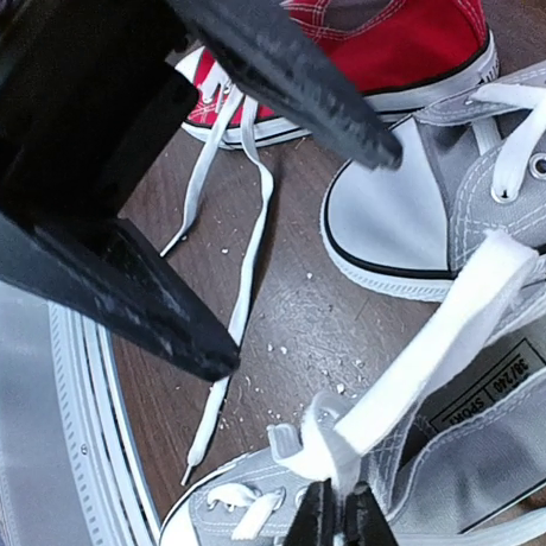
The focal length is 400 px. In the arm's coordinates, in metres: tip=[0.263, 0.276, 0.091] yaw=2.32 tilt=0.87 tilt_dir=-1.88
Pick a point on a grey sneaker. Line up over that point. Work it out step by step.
Grey sneaker: pixel (449, 451)
Where the gripper would land: (338, 497)
Offset right in the picture ~ 0.018 m
Offset up in the picture ~ 0.008 m
Picture right, in the arm's axes = (cos(yaw), sin(yaw)) = (cos(2.32), sin(2.32)) = (-0.681, 0.732)
Picture up, in the arm's axes = (-sin(yaw), cos(yaw)) = (-0.732, -0.681)
Move = offset right * picture right + offset up * picture up = 0.018 * (-0.681, 0.732) + 0.008 * (-0.732, -0.681) = (-0.018, 0.008) m
New position = tip + move = (0.263, 0.276) + (-0.018, 0.008) = (0.245, 0.284) m
Length of the move = sqrt((-0.018)**2 + 0.008**2) = 0.01970 m
Lined up before the move (within 0.02 m)? 0.01970 < 0.02, so yes
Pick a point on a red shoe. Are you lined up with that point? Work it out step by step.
Red shoe: pixel (410, 54)
Where the gripper would land: (338, 497)
Offset right in the picture ~ 0.023 m
Offset up in the picture ~ 0.171 m
Picture right, in the arm's axes = (cos(yaw), sin(yaw)) = (cos(2.32), sin(2.32)) = (-0.681, 0.732)
Picture up, in the arm's axes = (-sin(yaw), cos(yaw)) = (-0.732, -0.681)
Move = offset right * picture right + offset up * picture up = 0.023 * (-0.681, 0.732) + 0.171 * (-0.732, -0.681) = (-0.141, -0.100) m
New position = tip + move = (0.263, 0.276) + (-0.141, -0.100) = (0.122, 0.176) m
Length of the move = sqrt((-0.141)**2 + (-0.100)**2) = 0.173 m
Lined up (within 0.02 m)? 0.173 >= 0.02, so no
